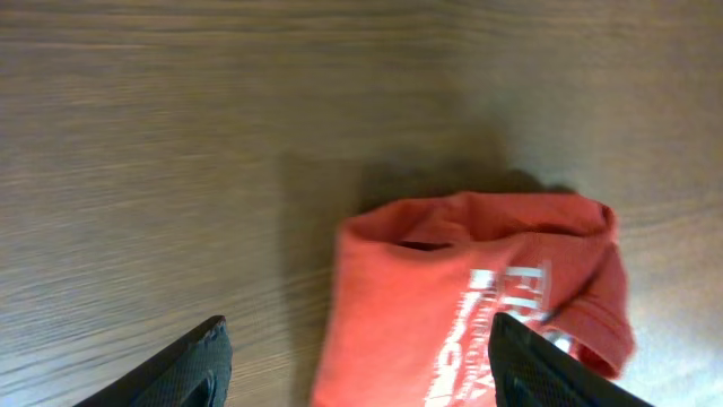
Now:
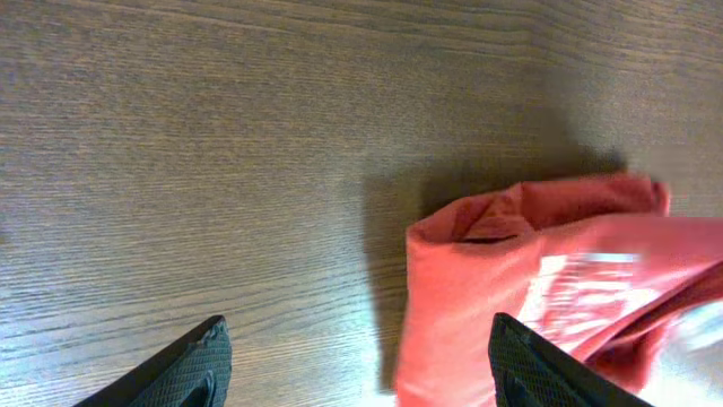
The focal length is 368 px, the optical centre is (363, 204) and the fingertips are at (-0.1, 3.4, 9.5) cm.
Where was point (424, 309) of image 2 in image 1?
[351, 311]
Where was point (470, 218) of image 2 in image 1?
[409, 221]
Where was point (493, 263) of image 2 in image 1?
[425, 271]
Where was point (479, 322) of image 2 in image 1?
[408, 332]
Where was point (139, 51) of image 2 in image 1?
out of view
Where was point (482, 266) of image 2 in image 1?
[415, 272]
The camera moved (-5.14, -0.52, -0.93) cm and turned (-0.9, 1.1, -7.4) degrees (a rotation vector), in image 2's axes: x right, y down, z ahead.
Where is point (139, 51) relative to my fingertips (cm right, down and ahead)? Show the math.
In image 1: out of view, so can't triangulate
Depth ≈ 16.4 cm
Right of the camera = (x - centre x) * depth / focal length = (139 - 363) * 16.4 / 368 = -10.0 cm
Down from the camera = (y - centre y) * depth / focal length = (51 - 204) * 16.4 / 368 = -6.8 cm
Offset = (right, down, depth) - fingertips = (-10.0, -6.8, 16.4) - (-0.1, 3.4, 9.5) = (-9.9, -10.2, 6.9) cm
If I closed now, would that point be between the fingertips? no
